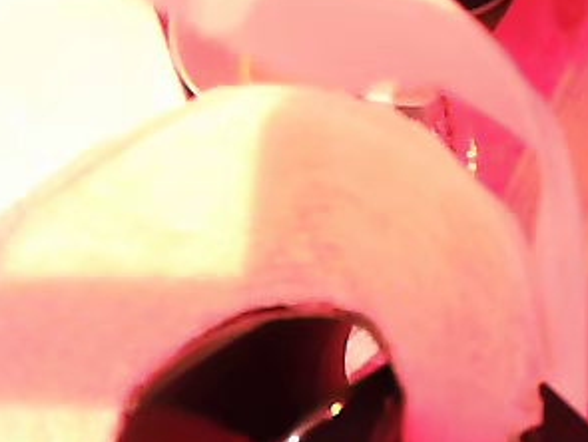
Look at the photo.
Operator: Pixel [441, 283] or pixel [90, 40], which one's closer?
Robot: pixel [441, 283]
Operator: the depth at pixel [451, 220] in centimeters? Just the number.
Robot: 11.3
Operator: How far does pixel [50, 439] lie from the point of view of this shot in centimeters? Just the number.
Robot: 12.0
